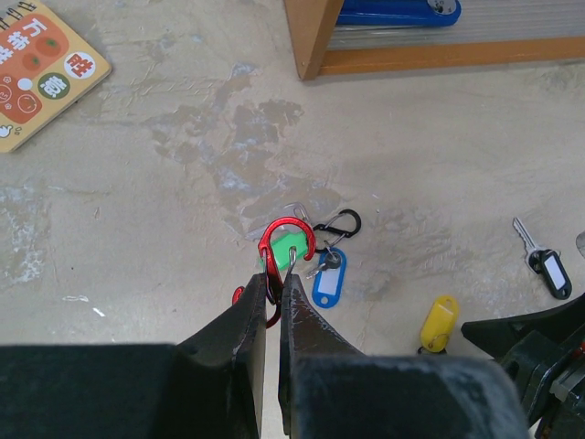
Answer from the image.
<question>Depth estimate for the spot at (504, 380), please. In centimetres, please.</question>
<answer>~3.1 cm.</answer>
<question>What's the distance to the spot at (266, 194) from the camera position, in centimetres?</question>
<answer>~29.3 cm.</answer>
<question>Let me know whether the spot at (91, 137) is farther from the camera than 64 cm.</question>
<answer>No.</answer>
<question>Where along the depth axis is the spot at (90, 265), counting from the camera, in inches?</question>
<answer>~10.3 in.</answer>
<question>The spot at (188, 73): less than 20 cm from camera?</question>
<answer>No.</answer>
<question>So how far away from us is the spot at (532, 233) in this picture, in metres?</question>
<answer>~0.325 m.</answer>
